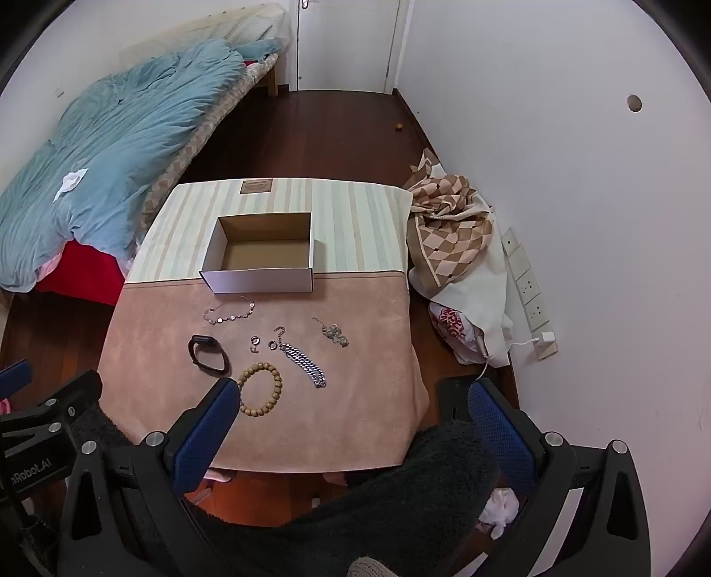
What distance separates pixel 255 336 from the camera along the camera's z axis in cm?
40.9

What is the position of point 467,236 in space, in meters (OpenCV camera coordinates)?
(0.376, -0.217, 0.836)

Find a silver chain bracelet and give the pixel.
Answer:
(305, 362)

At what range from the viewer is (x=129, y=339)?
0.374 m

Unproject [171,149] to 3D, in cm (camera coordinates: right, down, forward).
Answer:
(-52.2, -43.7, 56.8)

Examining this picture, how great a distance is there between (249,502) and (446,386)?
720mm

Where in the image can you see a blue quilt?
(111, 142)

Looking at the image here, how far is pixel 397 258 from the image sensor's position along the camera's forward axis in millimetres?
506

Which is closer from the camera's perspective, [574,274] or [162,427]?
[162,427]

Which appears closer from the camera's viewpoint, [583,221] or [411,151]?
[583,221]

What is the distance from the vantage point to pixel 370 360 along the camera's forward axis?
410 mm

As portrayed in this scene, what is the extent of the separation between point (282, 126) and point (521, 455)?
6.486ft

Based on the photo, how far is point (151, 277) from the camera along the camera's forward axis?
43.8 cm

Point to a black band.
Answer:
[209,355]

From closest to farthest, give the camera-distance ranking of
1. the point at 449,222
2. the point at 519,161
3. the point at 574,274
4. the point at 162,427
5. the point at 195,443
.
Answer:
1. the point at 195,443
2. the point at 162,427
3. the point at 574,274
4. the point at 519,161
5. the point at 449,222

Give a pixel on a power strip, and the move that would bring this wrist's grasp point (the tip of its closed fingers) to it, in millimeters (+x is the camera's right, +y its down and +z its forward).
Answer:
(529,298), offset (542, -48, 593)

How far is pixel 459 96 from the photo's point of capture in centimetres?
96.9

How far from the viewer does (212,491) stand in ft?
1.991

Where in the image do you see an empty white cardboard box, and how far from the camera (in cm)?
(262, 280), 41.4 cm

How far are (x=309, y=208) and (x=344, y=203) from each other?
0.251 ft

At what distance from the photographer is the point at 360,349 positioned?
0.417 meters

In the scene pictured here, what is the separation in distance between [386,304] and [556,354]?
1.788ft

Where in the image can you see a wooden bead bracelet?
(262, 389)
